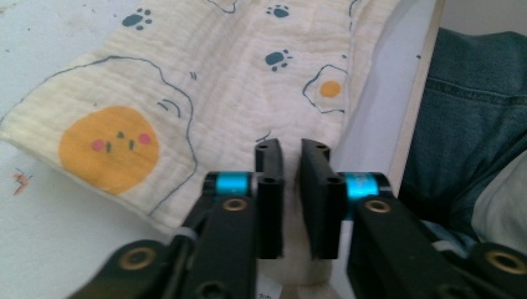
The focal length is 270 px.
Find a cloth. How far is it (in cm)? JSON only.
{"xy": [218, 75], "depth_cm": 13.7}
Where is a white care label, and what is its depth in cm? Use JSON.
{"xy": [267, 287], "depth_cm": 9.5}
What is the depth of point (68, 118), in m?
0.11
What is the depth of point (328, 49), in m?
0.16
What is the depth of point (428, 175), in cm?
28.9
